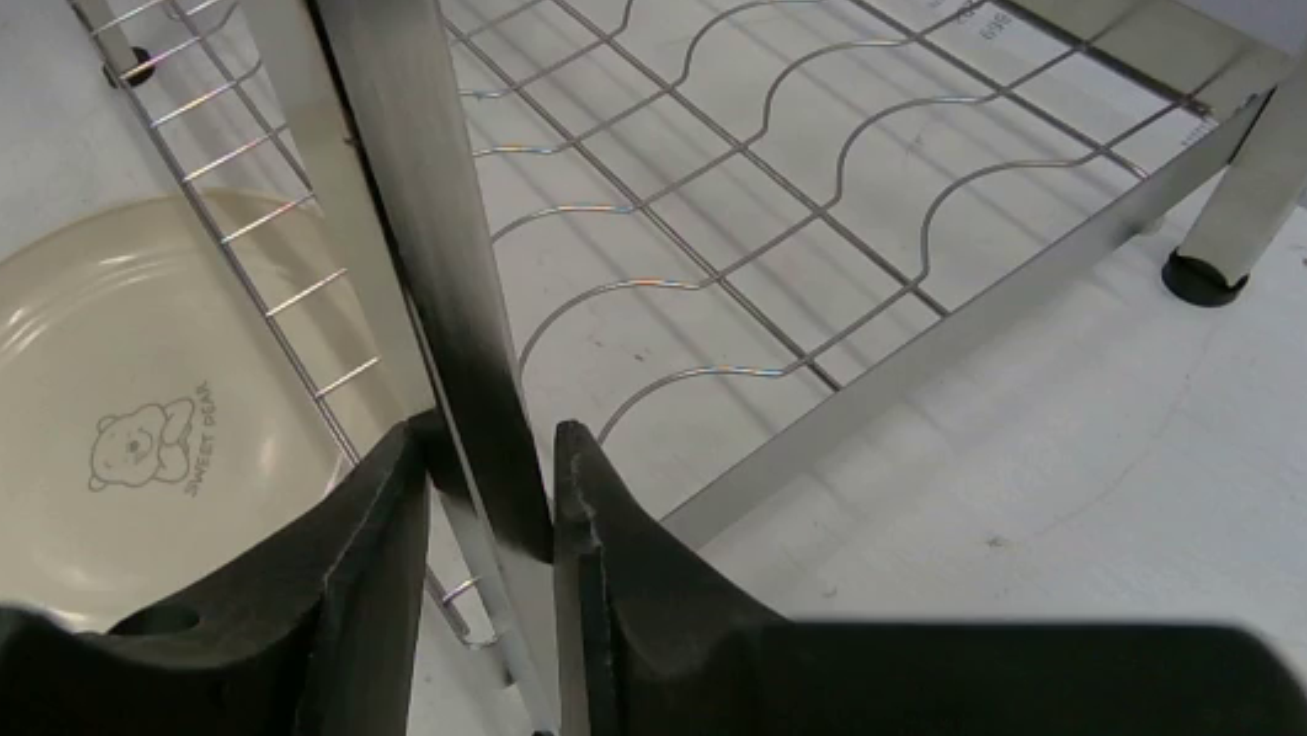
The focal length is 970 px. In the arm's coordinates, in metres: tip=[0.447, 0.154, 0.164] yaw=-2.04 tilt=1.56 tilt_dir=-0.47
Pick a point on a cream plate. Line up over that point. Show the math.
Cream plate: at (89, 424)
Where the gripper would land: (566, 731)
Error right in the picture ~ -0.168 m
Error up in the picture ~ 0.108 m
Picture right, in the arm's axes = (cos(yaw), sin(yaw)) = (cos(-2.04), sin(-2.04)) = (-0.452, -0.892)
Picture up, in the arm's axes = (-sin(yaw), cos(yaw)) = (0.892, -0.452)
Move = error right * picture right + error up * picture up = -0.168 * (-0.452, -0.892) + 0.108 * (0.892, -0.452) = (0.172, 0.101) m
New position = tip + move = (0.447, 0.154) + (0.172, 0.101) = (0.619, 0.255) m
Length of the move = sqrt(0.172**2 + 0.101**2) = 0.199 m
Already lined up (within 0.02 m)? 0.199 >= 0.02, so no
